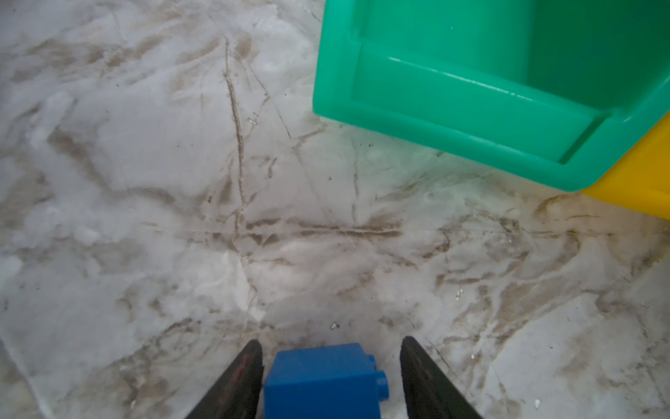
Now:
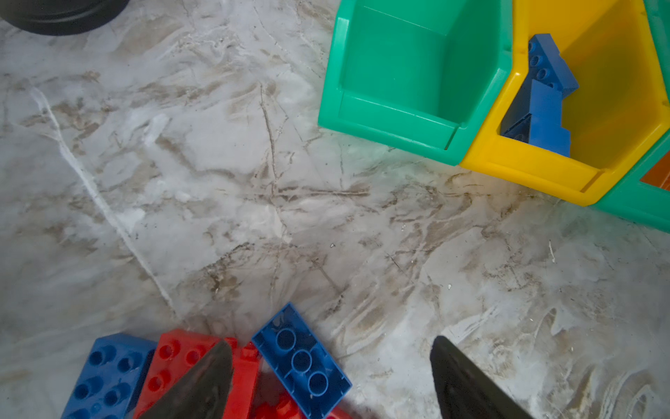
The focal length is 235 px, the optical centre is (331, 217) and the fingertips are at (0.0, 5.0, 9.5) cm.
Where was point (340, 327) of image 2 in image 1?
out of view
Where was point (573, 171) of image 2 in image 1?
out of view
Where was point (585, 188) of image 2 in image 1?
out of view
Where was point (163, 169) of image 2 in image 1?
[58, 187]
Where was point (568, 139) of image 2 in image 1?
out of view
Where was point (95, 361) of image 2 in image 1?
out of view
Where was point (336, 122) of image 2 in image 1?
[346, 106]
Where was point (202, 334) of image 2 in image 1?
out of view
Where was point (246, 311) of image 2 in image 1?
out of view
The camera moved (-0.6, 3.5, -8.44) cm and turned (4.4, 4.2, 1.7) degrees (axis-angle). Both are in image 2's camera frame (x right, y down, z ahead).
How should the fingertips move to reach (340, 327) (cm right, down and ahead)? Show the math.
Match in image 1: out of view, so can't triangulate
Depth by eye ≈ 17.7 cm
Right of the camera ≈ 0.7 cm
Down from the camera ≈ 7.7 cm
Offset = (right, down, depth) − fingertips = (0.7, 7.7, 17.7) − (0.0, 5.0, 9.5) = (0.7, 2.7, 8.2) cm
Between the fingers? no
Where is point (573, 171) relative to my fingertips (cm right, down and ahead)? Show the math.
Match in image 1: out of view, so can't triangulate
Depth by eye ≈ 18.7 cm
Right of the camera ≈ 19.4 cm
Down from the camera ≈ -3.5 cm
Offset = (right, down, depth) − fingertips = (19.4, -3.5, 18.7) − (0.0, 5.0, 9.5) = (19.4, -8.5, 9.2) cm
Between the fingers? no
